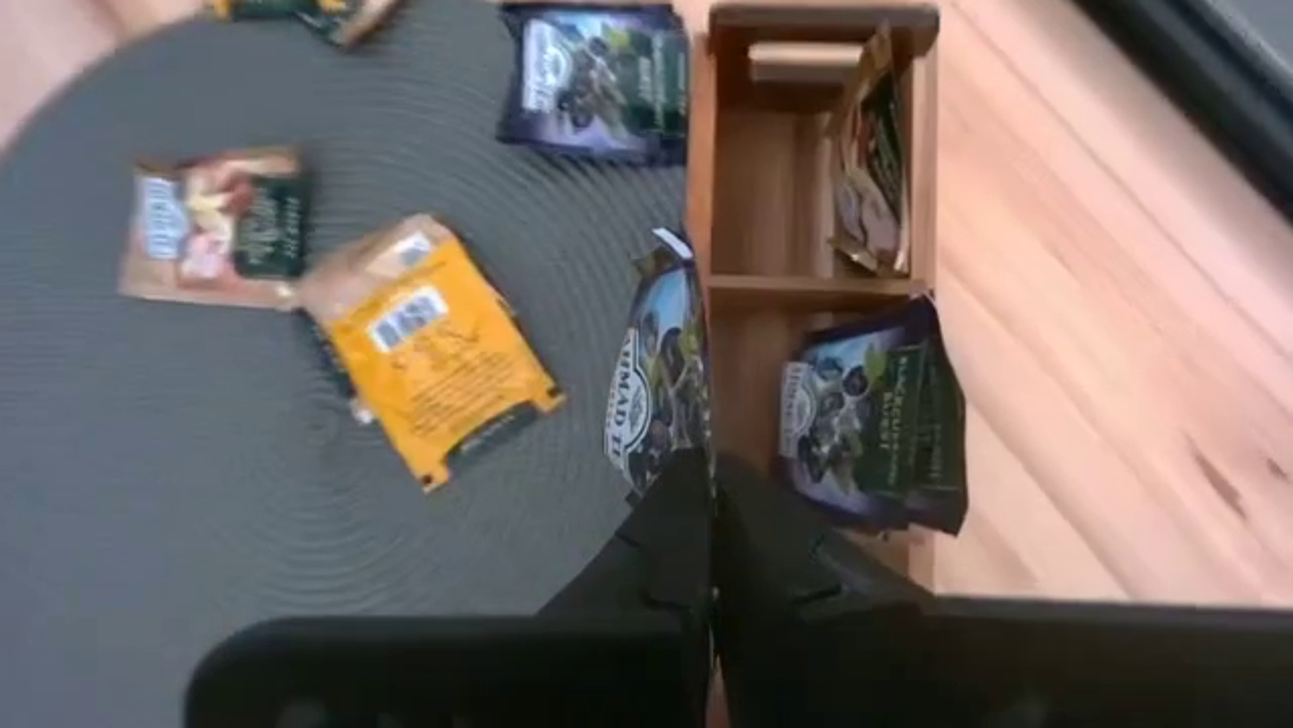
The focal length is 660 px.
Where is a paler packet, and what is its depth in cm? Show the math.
Position in the image: (455, 385)
Edge pixels: (358, 241), (494, 444)
Apparent span = sqrt((494 - 358)**2 + (444 - 241)**2) = 244 px
True span ~ 9.8 cm
Depth = focal length * true span / apparent span = 660 * 9.8 / 244 = 26.5 cm
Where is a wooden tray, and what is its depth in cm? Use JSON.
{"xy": [788, 290], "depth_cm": 20.5}
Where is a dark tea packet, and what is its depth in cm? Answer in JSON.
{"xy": [599, 77], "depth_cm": 24.9}
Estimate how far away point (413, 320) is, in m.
0.25
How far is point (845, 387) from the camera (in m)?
0.20
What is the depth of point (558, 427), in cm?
25.5
